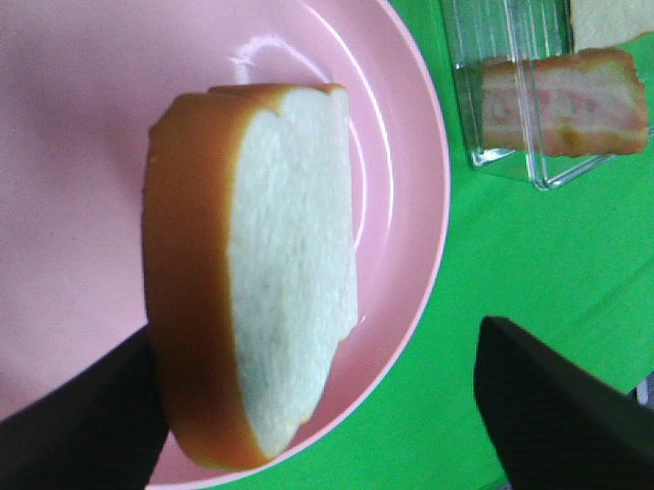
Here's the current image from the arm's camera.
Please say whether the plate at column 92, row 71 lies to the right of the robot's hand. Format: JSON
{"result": false}

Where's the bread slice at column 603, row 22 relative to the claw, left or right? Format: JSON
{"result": "right"}

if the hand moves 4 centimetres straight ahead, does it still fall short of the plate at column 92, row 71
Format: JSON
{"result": true}

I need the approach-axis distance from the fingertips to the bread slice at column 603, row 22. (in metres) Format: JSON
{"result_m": 0.208}

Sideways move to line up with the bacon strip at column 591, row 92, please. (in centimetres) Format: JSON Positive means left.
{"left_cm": -10.8}

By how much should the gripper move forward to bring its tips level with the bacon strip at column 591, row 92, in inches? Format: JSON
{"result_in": 4.2}

